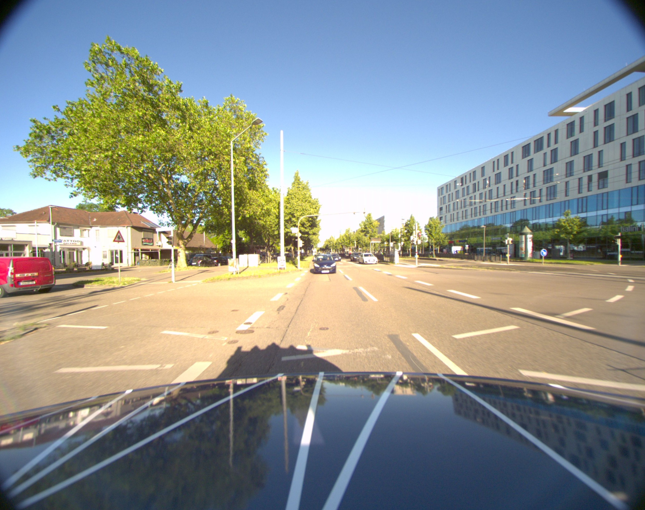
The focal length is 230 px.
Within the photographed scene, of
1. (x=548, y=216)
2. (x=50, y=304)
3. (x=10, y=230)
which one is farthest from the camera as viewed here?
(x=548, y=216)

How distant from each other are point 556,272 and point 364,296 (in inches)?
579

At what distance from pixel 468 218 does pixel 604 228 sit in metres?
32.9

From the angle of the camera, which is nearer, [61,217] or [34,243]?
[34,243]

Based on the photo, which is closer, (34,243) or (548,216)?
(34,243)

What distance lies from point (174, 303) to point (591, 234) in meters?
58.6

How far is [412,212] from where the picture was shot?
5064 cm

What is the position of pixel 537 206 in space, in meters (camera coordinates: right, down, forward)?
(44.55, -9.89, 47.78)

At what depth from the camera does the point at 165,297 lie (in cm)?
966

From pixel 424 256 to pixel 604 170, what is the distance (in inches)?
1186

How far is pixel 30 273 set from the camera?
10274mm

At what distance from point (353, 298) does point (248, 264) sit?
20028 millimetres

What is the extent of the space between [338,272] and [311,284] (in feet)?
21.0

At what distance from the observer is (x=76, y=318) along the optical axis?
657cm

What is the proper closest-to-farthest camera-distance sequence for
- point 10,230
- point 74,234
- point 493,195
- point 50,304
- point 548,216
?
point 50,304
point 10,230
point 74,234
point 548,216
point 493,195

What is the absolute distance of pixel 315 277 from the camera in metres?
16.2

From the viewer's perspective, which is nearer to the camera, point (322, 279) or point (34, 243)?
point (322, 279)

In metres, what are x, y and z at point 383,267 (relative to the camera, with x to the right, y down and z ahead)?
(6.06, 1.22, 22.71)

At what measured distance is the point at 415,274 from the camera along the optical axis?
15574 millimetres

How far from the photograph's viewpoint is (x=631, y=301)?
22.2 feet

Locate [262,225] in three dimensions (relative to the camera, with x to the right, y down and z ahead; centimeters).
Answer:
(-736, -367, 2840)

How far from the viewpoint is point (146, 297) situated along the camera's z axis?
9.85 meters

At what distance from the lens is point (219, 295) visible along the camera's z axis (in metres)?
9.86
